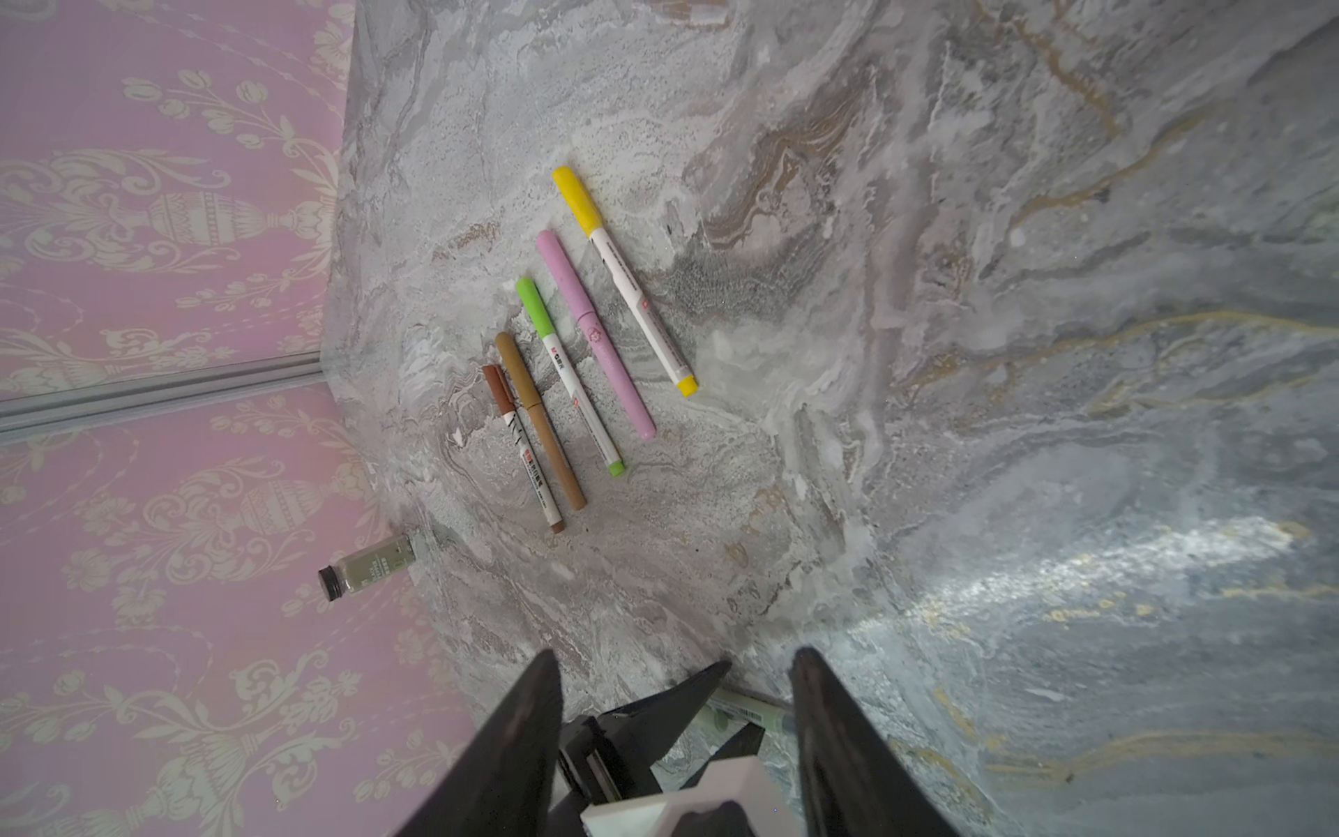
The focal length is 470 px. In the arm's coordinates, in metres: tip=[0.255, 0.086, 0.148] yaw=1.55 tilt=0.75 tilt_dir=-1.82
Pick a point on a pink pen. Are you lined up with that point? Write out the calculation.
Pink pen: pixel (551, 248)
Where the gripper would land if lowered straight down: (896, 458)
Error right in the picture ≈ -0.209 m
Error up in the picture ≈ 0.077 m
Picture right, in the arm's axes = (cos(yaw), sin(yaw)) = (cos(1.55), sin(1.55)) = (0.021, 1.000)
Picture up, in the arm's axes = (-sin(yaw), cos(yaw)) = (-1.000, 0.021)
Move = error right · picture right + error up · picture up = -0.209 · (0.021, 1.000) + 0.077 · (-1.000, 0.021) = (-0.081, -0.207) m
Target = tip + move = (0.255, 0.086) + (-0.081, -0.207) = (0.174, -0.121) m
Length of the move = √((-0.081)² + (-0.207)²) = 0.222 m
Lined up (within 0.02 m)? 0.222 ≥ 0.02, so no
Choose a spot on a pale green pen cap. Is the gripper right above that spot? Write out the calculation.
Pale green pen cap: pixel (527, 291)
Where the gripper would land if lowered straight down: (896, 458)
Error right in the picture ≈ -0.242 m
Error up in the picture ≈ 0.050 m
Picture right, in the arm's axes = (cos(yaw), sin(yaw)) = (cos(1.55), sin(1.55)) = (0.021, 1.000)
Picture up, in the arm's axes = (-sin(yaw), cos(yaw)) = (-1.000, 0.021)
Move = error right · picture right + error up · picture up = -0.242 · (0.021, 1.000) + 0.050 · (-1.000, 0.021) = (-0.055, -0.241) m
Target = tip + move = (0.255, 0.086) + (-0.055, -0.241) = (0.200, -0.155) m
Length of the move = √((-0.055)² + (-0.241)²) = 0.247 m
Lined up (within 0.02 m)? 0.247 ≥ 0.02, so no
